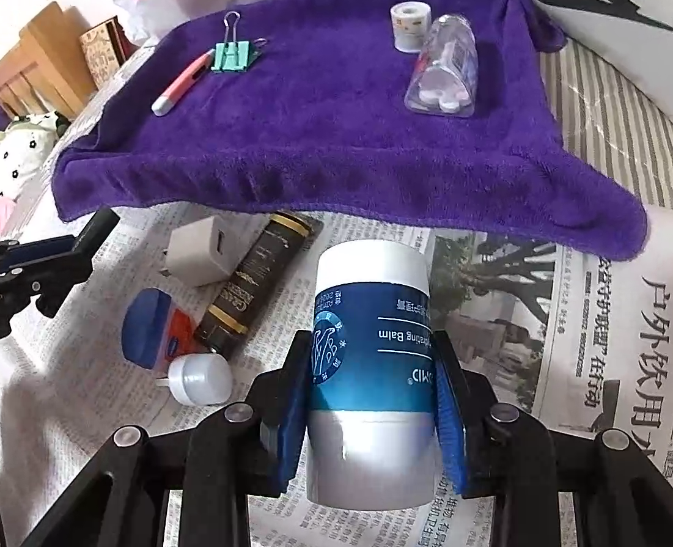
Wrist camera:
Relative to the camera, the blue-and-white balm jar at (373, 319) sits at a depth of 0.10 meters.
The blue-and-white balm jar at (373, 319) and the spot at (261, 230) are 0.12 meters apart.
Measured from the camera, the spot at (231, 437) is 0.07 meters away.
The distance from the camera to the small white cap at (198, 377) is 0.15 meters.
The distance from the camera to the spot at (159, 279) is 0.20 meters.
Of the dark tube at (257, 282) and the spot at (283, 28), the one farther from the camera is the spot at (283, 28).
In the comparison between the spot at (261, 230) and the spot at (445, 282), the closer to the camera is the spot at (445, 282).
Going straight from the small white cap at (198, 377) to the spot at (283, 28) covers 0.30 meters.
